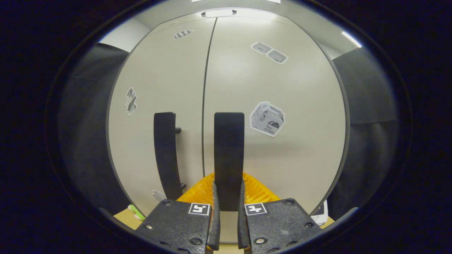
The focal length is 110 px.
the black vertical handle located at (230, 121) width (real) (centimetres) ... 3
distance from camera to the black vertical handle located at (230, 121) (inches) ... 4
